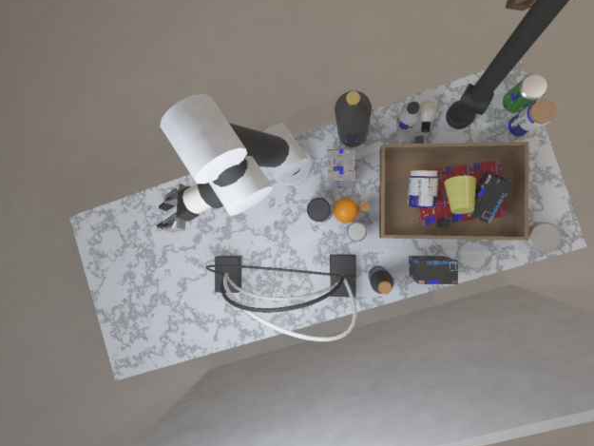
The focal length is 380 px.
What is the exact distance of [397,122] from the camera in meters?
1.092

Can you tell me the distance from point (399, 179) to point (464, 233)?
24.0 cm

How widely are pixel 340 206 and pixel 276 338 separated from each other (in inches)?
40.82

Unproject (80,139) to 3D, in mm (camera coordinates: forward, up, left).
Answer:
(2056, 447, 1157)

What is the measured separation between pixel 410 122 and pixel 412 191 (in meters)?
0.184

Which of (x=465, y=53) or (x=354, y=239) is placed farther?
(x=465, y=53)

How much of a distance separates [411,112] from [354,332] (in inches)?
43.78

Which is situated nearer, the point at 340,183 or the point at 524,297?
the point at 340,183

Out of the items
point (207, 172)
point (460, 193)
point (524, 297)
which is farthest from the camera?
point (524, 297)

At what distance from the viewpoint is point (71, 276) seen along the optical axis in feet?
6.737

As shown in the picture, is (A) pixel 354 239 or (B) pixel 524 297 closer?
(A) pixel 354 239

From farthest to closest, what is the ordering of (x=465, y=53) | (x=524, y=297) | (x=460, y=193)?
(x=465, y=53)
(x=524, y=297)
(x=460, y=193)

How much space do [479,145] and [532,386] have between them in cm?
59.9

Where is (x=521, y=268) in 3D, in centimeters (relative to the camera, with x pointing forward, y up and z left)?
(173.4, -20.6, -101.7)

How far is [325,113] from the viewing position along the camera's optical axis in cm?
187.0

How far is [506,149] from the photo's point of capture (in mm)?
1071

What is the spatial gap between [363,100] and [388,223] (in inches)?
15.45

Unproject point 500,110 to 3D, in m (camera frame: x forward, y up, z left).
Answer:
(1.090, 0.319, -0.579)

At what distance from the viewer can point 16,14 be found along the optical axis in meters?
2.120

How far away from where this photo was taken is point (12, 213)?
83.02 inches

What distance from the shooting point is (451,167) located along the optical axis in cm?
108.5

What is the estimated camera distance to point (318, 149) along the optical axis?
1.163 meters

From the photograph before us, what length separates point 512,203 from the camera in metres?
1.080
